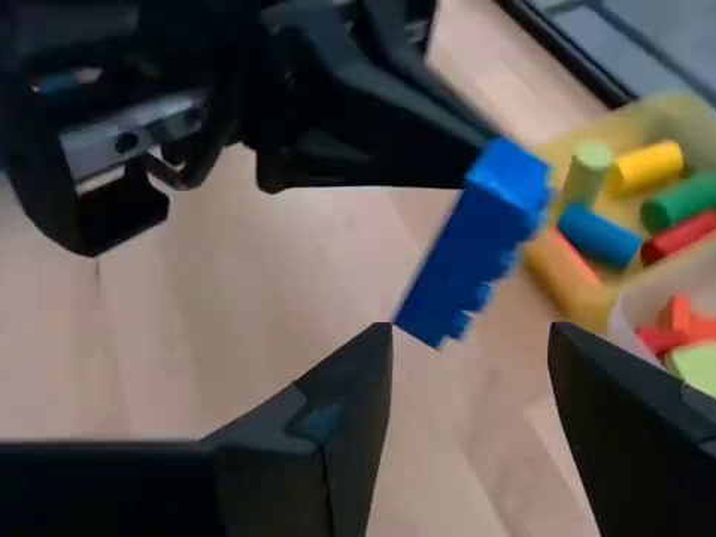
Q1. Is the width of the big blue block at (506,196) under 0.031 m?
Options: No | Yes
A1. Yes

Q2. Is the big blue block at (506,196) to the left or right of the yellow bin at (677,118) in the image?
Options: left | right
A2. left

Q3. Hey, can you tell me whether the big blue block at (506,196) is closer to the camera or farther from it than the yellow bin at (677,118)?
Options: farther | closer
A3. closer

